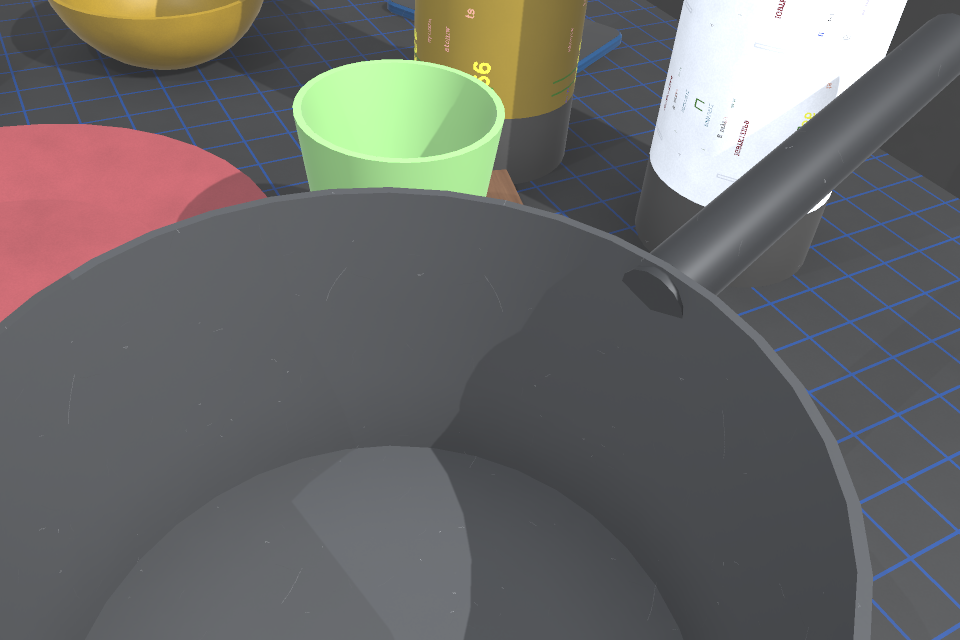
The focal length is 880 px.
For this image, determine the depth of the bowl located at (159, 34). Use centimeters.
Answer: About 50.0cm
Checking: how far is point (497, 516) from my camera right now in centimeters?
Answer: About 31.0cm
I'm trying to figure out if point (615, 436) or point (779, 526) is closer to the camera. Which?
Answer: Point (779, 526)
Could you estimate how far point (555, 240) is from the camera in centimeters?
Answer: About 25.9cm
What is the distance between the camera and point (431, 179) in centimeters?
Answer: About 31.3cm
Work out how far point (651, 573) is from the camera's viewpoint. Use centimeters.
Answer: About 29.4cm
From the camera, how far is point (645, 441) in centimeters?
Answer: About 27.5cm
